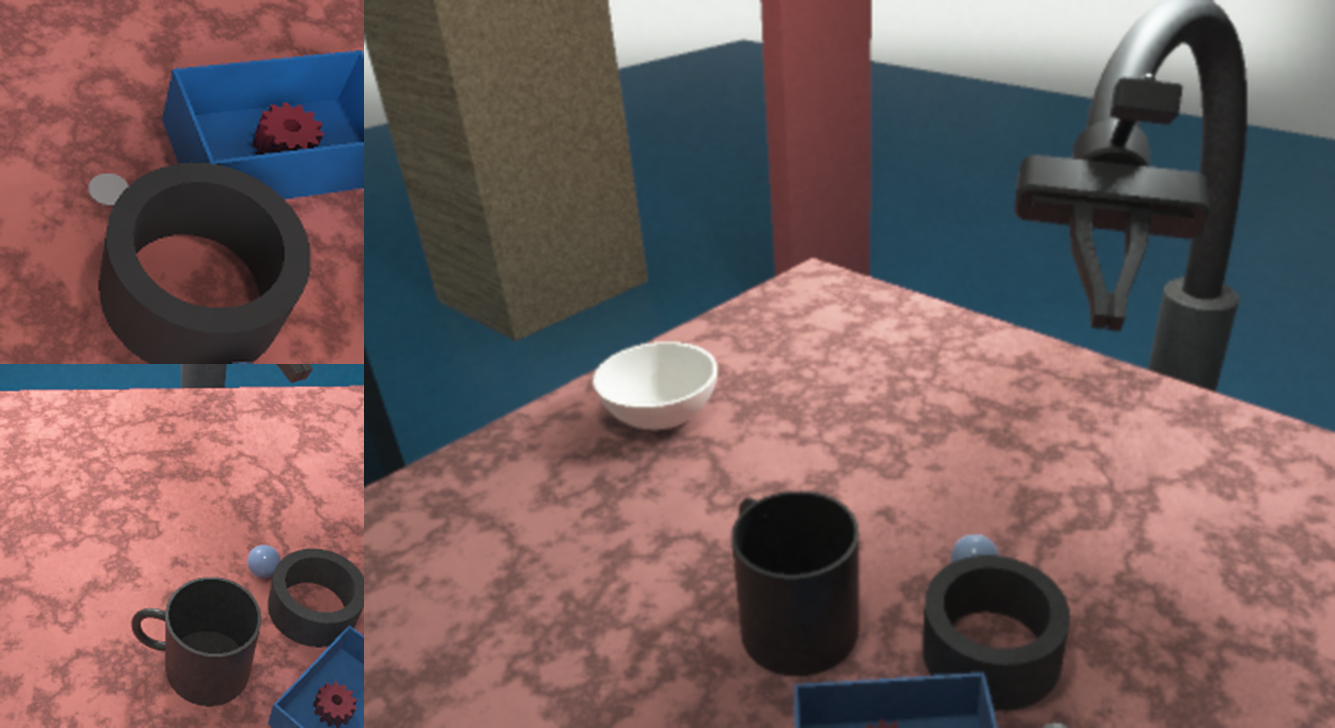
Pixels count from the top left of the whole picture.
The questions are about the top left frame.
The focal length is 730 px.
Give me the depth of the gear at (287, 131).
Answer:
45.9cm.
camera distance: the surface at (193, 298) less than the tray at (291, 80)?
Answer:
Yep.
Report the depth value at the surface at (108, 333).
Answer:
37.5cm.
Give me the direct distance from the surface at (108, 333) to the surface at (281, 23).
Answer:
29.2cm.
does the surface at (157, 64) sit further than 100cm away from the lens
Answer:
Nope.
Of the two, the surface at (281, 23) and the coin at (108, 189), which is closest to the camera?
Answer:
The coin at (108, 189).
